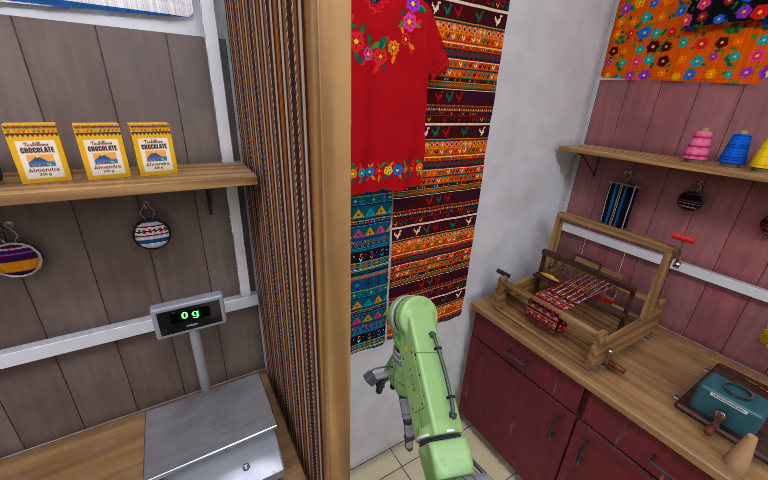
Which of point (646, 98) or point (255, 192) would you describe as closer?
point (255, 192)

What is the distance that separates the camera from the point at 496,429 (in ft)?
5.957

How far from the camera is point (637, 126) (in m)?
1.600

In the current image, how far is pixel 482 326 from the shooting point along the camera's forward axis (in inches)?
70.00

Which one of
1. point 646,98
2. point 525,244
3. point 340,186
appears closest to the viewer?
point 340,186

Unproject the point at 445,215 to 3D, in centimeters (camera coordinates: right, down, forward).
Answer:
(27.1, -10.8, 150.6)

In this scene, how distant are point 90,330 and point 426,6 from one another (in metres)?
1.363

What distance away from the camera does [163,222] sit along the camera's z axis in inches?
36.42

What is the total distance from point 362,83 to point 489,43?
0.607m

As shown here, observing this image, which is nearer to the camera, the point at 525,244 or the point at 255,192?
the point at 255,192

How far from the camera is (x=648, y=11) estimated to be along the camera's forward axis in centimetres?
148.6

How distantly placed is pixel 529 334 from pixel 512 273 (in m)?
0.473

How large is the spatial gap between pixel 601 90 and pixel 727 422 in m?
1.464

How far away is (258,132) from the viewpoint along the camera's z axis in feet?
2.542

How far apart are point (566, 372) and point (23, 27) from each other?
6.184 ft

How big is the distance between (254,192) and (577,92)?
5.345ft

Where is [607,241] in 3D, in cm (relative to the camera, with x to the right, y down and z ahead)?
(116.0, 0.8, 177.4)

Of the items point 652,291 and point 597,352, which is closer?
point 597,352

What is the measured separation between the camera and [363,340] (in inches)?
59.52

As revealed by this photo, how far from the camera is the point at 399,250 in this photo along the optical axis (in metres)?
1.435

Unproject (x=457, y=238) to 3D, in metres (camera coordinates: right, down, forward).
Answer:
(0.342, -0.007, 1.592)

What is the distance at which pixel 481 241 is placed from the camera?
5.614 feet

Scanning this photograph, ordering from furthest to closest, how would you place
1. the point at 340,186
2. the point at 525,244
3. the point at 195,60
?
the point at 525,244, the point at 195,60, the point at 340,186
